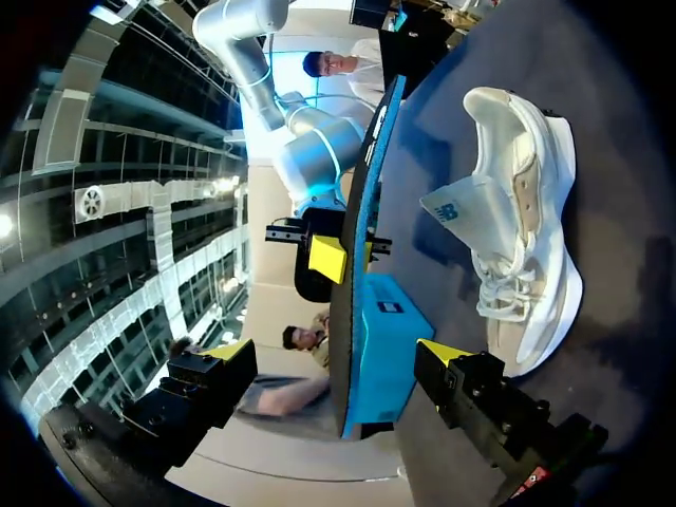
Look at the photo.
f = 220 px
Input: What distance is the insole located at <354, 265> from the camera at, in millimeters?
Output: 127 mm
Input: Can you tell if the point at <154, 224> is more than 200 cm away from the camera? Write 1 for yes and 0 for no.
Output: 1
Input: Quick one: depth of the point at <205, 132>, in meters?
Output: 4.478 m
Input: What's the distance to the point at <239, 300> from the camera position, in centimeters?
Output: 661.3 cm
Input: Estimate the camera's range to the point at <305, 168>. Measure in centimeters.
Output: 35.2 cm
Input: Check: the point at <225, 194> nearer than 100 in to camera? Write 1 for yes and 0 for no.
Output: 0
